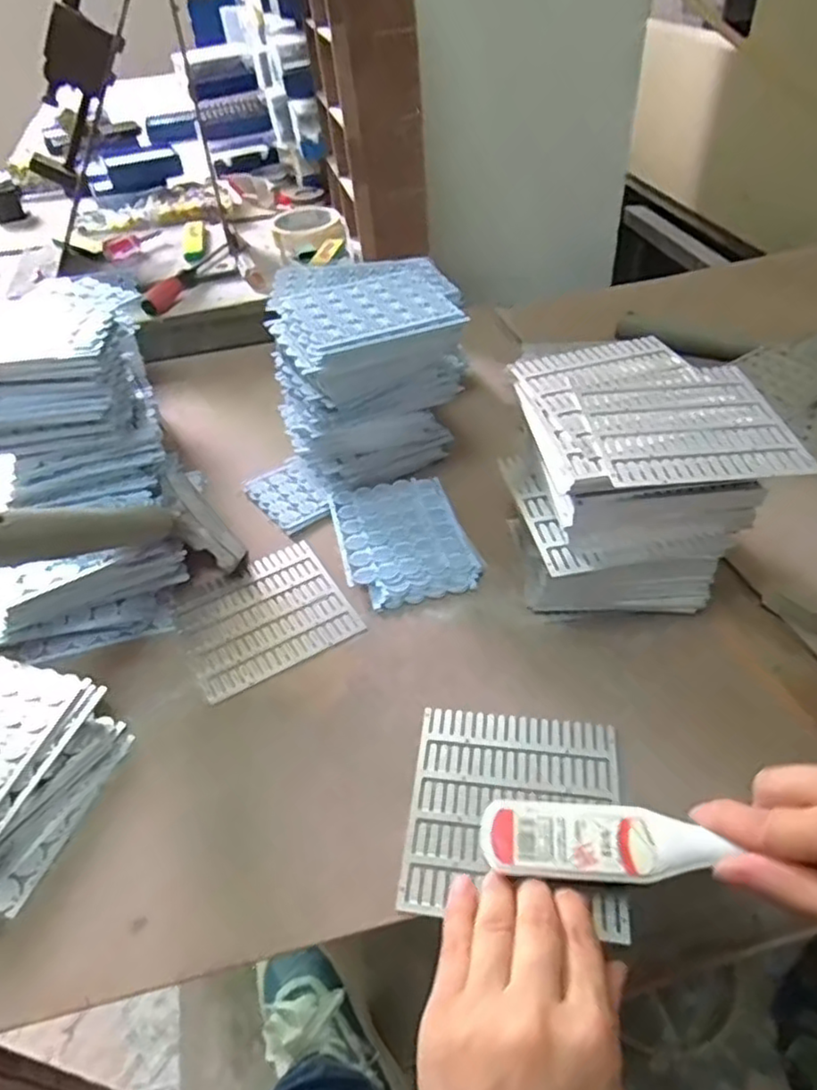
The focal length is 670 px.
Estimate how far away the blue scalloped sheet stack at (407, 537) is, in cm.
50.2
